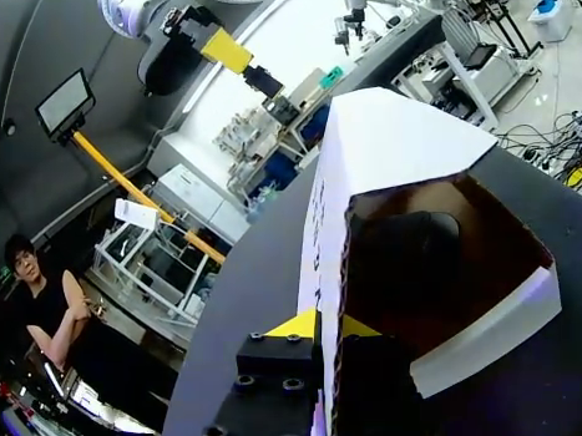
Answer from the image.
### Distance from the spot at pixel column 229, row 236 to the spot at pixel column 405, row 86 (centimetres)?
Approximately 336.7 cm.

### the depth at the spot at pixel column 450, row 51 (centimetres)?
Looks like 99.3 cm.

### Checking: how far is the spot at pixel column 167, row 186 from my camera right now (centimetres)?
About 399.5 cm.

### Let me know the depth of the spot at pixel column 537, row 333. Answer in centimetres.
Looks like 6.7 cm.

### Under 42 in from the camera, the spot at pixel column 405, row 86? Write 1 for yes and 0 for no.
0

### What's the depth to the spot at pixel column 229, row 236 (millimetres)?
I'd estimate 4253 mm.

